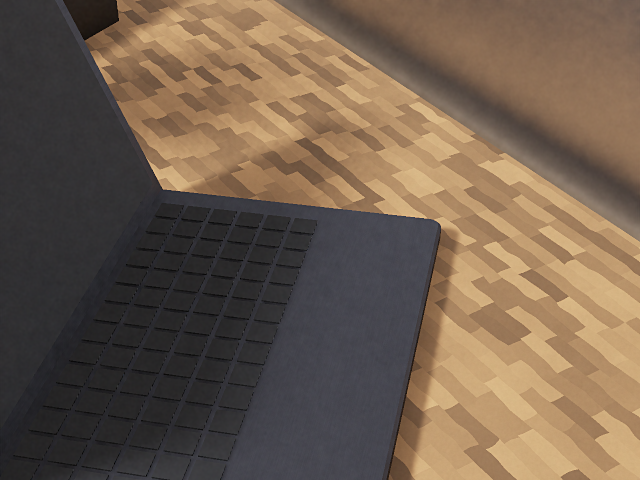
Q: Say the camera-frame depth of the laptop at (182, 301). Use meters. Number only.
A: 0.693
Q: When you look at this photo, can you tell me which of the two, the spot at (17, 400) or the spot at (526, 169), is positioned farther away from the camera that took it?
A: spot at (526, 169)
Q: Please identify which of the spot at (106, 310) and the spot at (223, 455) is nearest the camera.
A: spot at (223, 455)
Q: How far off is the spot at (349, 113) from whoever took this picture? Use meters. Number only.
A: 0.912
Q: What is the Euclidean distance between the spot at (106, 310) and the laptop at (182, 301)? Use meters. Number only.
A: 0.046
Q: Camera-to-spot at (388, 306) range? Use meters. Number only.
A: 0.689
